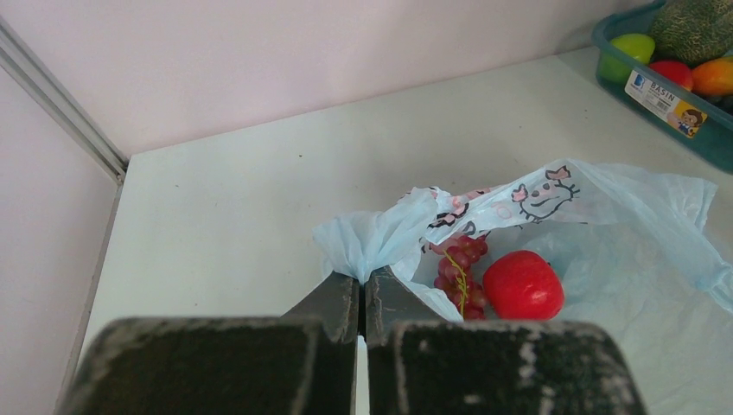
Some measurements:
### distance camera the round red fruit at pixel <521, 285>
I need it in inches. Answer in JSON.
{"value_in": 14.2}

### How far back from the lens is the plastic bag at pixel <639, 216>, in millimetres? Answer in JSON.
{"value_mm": 271}

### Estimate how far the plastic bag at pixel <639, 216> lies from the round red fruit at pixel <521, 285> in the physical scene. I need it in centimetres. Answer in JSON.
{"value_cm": 12.4}

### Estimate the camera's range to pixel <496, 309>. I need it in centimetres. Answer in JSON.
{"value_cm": 37.4}

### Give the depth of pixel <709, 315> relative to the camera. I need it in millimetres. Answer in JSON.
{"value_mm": 396}

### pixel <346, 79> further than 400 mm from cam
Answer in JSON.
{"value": true}

